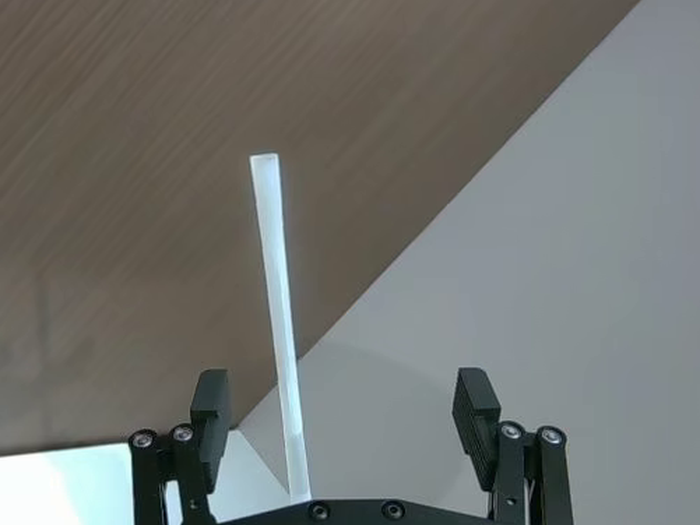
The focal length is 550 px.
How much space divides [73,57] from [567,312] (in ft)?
1.442

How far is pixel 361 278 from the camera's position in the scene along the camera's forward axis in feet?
1.881

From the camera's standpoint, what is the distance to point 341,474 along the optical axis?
1.926 feet

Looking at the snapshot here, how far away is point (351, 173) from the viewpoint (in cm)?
43.7

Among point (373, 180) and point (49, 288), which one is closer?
point (49, 288)

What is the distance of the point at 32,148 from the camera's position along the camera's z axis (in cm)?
25.5

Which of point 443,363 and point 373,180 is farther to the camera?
point 443,363

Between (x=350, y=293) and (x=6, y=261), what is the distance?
0.348 metres

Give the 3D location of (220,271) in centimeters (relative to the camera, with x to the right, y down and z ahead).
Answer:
(-10.3, 0.7, 43.1)

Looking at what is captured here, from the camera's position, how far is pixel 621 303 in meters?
0.489

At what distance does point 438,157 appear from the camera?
1.619ft

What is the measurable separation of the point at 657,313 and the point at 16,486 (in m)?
0.549

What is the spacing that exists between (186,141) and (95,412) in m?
0.278

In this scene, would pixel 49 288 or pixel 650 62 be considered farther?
pixel 650 62

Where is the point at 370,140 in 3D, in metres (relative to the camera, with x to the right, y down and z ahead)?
(0.015, -0.092, 0.421)

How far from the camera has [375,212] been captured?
0.501 meters

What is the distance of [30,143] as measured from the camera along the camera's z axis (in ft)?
0.826

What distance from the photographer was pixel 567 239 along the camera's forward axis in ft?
1.692

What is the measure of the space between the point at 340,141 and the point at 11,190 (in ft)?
0.708

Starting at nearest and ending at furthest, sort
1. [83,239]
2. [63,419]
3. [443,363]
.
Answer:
[83,239] < [63,419] < [443,363]

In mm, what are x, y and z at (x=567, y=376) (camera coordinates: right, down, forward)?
(195, 103, 500)

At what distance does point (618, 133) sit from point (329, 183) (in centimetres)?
27.3

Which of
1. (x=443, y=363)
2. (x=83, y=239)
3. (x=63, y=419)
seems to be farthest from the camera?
(x=443, y=363)
